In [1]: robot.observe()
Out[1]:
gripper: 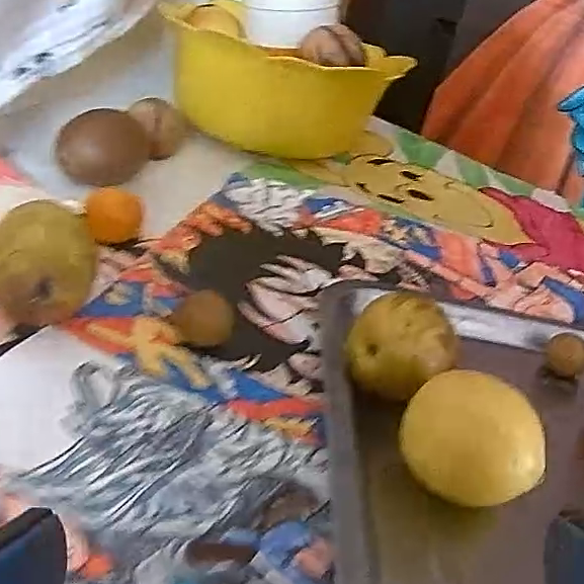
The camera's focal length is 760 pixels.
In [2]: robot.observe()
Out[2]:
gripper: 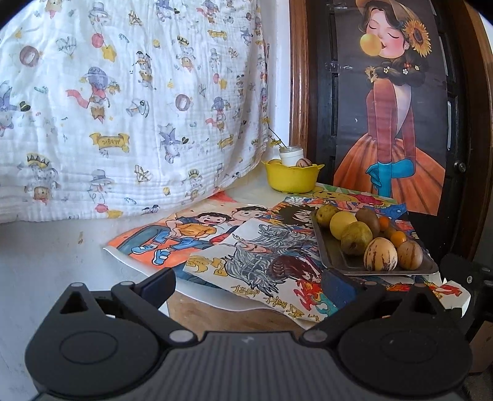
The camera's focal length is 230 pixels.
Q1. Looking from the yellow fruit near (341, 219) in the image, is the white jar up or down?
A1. up

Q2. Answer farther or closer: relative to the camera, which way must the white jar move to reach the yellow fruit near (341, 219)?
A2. closer

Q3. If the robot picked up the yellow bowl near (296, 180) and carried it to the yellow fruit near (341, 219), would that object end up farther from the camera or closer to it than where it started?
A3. closer

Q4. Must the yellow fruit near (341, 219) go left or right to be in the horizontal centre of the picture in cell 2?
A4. left

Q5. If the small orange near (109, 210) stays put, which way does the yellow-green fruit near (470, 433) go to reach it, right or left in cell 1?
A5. left

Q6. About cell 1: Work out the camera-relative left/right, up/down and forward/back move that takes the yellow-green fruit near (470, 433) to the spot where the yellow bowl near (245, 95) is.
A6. left 110 millimetres, then up 220 millimetres, then forward 262 millimetres

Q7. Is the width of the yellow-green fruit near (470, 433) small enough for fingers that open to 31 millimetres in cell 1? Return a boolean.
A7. false

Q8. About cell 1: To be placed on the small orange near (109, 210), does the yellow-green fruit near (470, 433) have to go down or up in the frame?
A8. up

